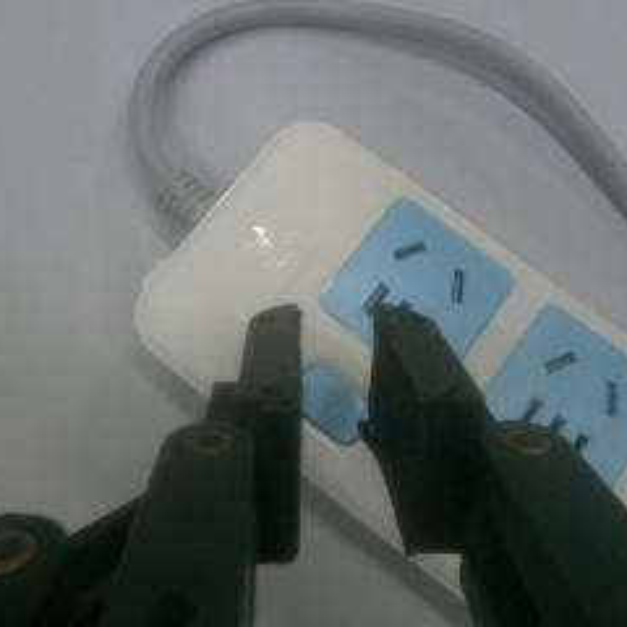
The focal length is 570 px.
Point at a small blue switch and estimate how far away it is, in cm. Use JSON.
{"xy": [335, 401], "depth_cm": 12.5}
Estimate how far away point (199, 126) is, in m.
0.168
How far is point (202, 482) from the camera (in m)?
0.064
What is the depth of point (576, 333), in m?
0.129
